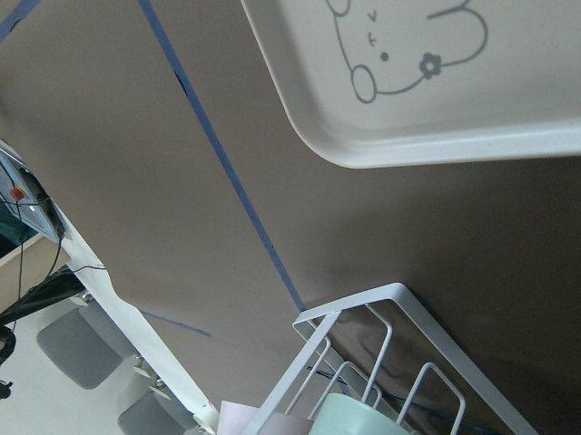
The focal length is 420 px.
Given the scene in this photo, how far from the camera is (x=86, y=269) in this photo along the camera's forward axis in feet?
3.782

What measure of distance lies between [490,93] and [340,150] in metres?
0.078

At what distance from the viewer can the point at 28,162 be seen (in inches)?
21.79

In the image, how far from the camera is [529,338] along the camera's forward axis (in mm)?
237

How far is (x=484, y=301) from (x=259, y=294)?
0.695ft

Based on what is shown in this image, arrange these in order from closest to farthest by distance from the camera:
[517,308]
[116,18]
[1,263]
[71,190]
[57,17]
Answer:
[517,308], [116,18], [57,17], [71,190], [1,263]

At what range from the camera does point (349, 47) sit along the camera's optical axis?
7.61 inches

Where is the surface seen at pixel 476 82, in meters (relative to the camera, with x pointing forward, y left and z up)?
(0.171, -0.075, 0.056)

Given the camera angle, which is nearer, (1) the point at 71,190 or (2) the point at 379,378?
(2) the point at 379,378

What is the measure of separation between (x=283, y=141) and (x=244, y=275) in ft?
0.559

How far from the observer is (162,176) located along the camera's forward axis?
36.9 centimetres

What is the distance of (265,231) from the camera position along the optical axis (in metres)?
0.328

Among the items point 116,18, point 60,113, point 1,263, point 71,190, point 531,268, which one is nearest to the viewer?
point 531,268

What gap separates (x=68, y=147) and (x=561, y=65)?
0.448m

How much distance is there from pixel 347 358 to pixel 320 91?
0.822 feet

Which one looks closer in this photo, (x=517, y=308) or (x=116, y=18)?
(x=517, y=308)

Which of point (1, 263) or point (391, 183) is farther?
point (1, 263)

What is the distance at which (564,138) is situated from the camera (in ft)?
0.520

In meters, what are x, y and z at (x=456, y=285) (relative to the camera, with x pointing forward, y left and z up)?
(0.245, -0.096, -0.038)

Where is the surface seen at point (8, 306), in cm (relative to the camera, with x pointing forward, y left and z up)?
(107.2, 72.0, -22.2)

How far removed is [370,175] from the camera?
233 millimetres

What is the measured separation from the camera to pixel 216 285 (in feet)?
1.453

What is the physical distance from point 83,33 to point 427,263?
0.292 metres
